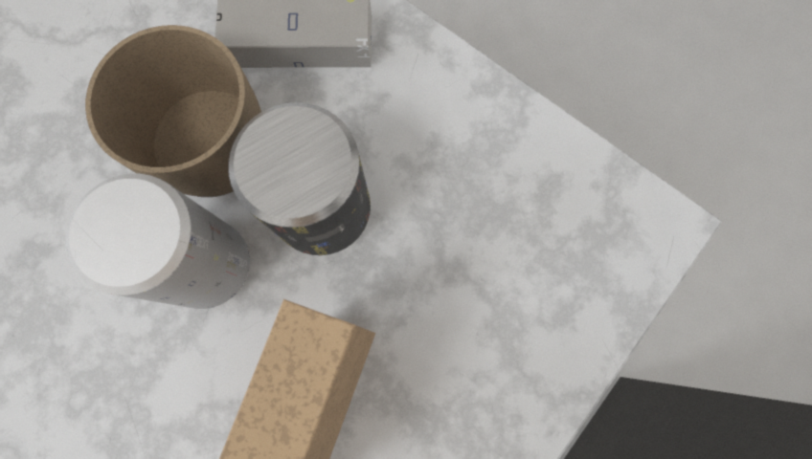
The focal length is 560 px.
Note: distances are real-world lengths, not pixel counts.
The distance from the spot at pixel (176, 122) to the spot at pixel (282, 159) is 0.162 metres.
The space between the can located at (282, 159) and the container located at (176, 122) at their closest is 0.014 metres.
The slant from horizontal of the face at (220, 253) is 90 degrees.
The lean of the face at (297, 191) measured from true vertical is 90 degrees.
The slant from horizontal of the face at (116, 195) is 0 degrees.
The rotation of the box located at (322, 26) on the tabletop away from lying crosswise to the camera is 0 degrees.
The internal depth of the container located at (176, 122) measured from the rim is 0.077 metres.
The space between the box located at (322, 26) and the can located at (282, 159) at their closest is 0.078 metres.
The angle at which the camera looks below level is 78 degrees.
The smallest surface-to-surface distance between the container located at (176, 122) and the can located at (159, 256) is 0.011 metres.
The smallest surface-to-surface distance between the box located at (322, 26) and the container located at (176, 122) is 0.016 metres.
